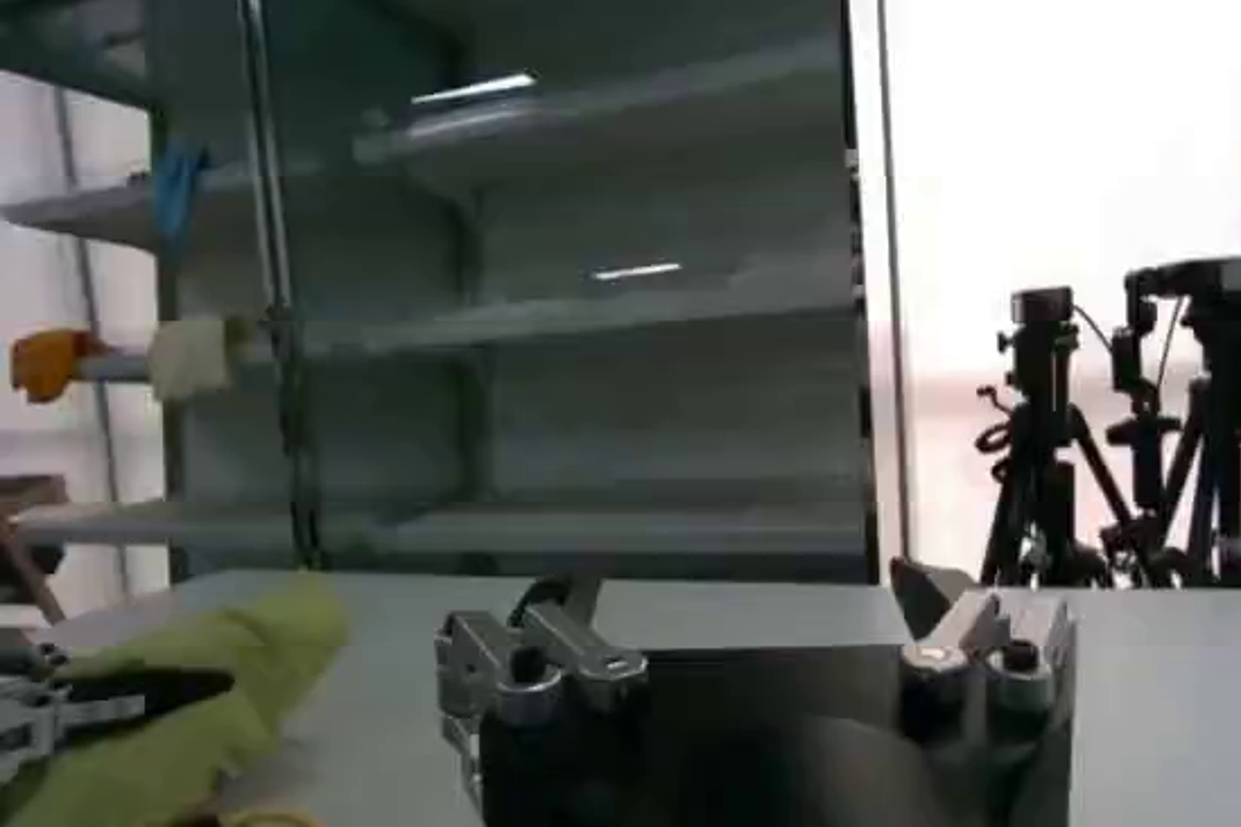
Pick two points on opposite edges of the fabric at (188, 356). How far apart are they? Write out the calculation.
Real size ≈ 15.1 cm
Endpoints: (183, 319), (194, 395)
Size in pixels = √((194 - 183)² + (395 - 319)²) = 77 px
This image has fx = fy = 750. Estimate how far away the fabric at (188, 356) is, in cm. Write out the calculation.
Depth = focal length · real size / size in pixels = 750 · 15.1 / 77 = 147.1 cm
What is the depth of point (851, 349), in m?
1.43
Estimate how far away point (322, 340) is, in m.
1.29
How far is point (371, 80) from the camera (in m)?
1.42
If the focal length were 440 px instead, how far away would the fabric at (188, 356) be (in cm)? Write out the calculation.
Depth = focal length · real size / size in pixels = 440 · 15.1 / 77 = 86.3 cm
